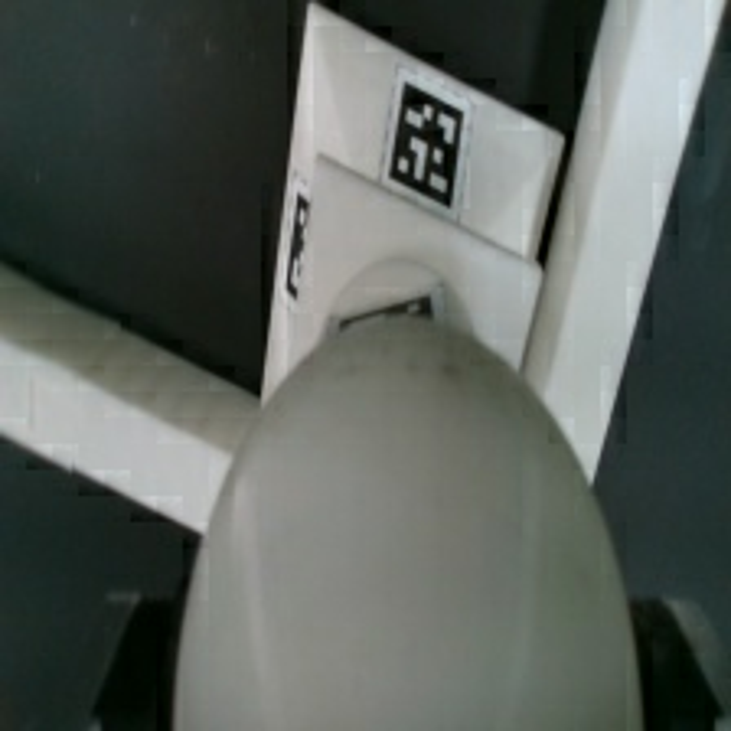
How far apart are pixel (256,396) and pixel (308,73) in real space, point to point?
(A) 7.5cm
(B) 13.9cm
A

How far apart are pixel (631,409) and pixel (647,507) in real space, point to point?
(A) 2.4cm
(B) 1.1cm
A

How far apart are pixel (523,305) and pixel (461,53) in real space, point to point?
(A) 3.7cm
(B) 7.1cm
B

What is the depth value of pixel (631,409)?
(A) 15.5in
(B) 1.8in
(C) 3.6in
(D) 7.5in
D

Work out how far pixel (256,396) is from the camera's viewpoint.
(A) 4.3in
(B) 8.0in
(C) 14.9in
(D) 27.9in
B

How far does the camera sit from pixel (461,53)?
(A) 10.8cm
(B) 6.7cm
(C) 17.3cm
C

